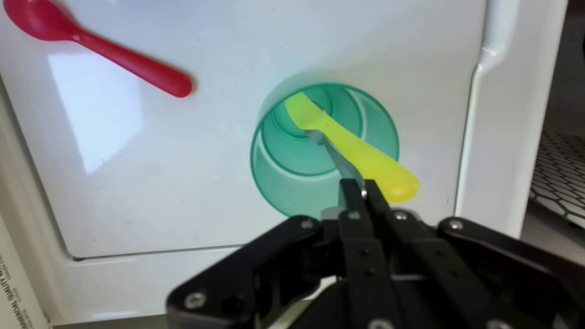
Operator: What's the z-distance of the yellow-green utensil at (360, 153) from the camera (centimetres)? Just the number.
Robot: 18.6
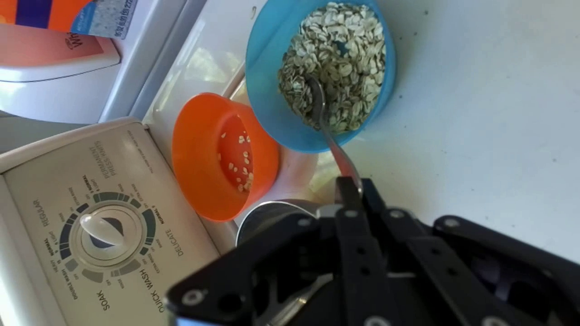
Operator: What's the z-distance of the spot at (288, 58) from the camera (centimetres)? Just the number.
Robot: 26.9
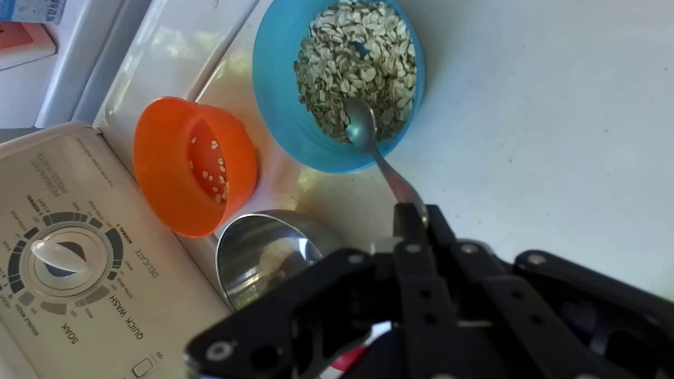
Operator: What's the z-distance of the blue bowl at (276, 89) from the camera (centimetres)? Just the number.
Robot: 28.2
